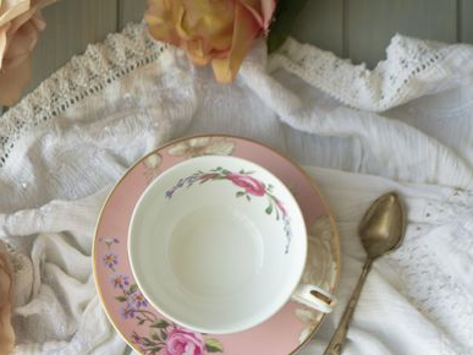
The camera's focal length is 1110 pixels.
Euclidean the vintage teacup at 221,246–the silver spoon at 374,244 (m): 0.090
depth at the vintage teacup (m): 0.660
range to the silver spoon (m): 0.656
the surface at 203,77 depth (m): 0.670
measured distance the surface at 32,354 to the pink saucer rim at 276,153 (m): 0.186
lens-to-pink saucer rim distance (m): 0.650
dist the surface at 203,77 to the surface at 88,187 (m): 0.096
